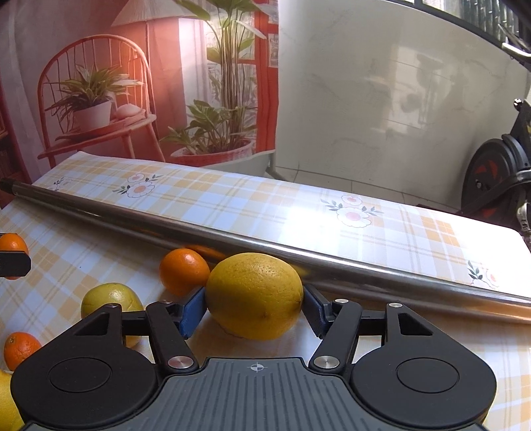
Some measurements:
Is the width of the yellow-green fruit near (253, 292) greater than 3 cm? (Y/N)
Y.
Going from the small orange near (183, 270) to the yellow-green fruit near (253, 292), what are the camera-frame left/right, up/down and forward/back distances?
Right 4.9 cm, down 0.3 cm, back 4.7 cm.
